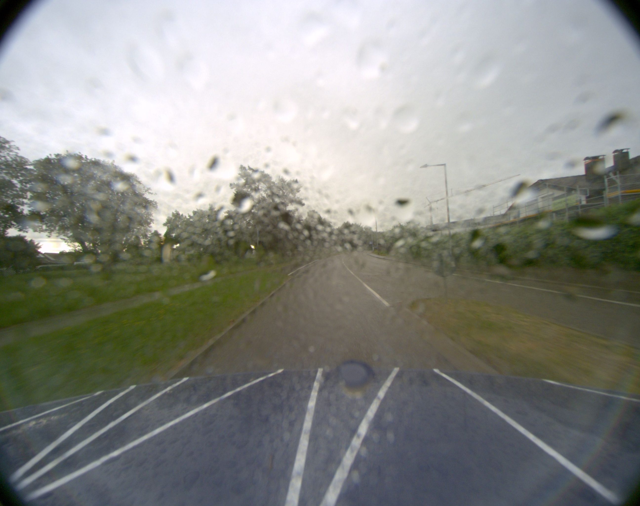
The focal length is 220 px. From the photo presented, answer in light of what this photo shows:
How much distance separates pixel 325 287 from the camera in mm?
10403

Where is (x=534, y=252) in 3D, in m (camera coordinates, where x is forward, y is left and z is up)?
(11.24, -10.64, 0.13)

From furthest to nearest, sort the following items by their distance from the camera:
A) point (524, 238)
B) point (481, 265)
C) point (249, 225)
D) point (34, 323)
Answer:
point (249, 225) > point (481, 265) > point (524, 238) > point (34, 323)

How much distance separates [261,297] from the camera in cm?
779

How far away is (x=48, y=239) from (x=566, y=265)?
33700 millimetres

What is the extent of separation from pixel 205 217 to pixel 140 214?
1017 cm

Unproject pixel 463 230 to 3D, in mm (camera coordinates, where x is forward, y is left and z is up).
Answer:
(48137, -30528, 5438)

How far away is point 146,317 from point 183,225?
119 ft

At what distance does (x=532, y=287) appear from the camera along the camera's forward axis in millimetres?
8723

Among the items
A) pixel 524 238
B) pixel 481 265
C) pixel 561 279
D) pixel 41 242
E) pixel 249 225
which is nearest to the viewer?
pixel 561 279

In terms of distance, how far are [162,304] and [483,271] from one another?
1609cm

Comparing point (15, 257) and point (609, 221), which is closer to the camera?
point (609, 221)

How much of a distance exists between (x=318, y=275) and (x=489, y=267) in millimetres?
10979

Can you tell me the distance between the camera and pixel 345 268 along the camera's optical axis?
67.4 feet

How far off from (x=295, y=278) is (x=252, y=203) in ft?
58.2

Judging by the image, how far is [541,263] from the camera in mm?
11090

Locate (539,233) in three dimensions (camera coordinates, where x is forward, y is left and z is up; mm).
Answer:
(11182, -10840, 1104)

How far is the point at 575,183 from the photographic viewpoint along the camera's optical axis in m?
18.4

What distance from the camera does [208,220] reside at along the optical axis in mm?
36783

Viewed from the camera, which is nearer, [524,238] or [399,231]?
[524,238]

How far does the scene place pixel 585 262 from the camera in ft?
30.2

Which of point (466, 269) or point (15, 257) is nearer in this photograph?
point (466, 269)

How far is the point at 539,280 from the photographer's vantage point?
9744 mm
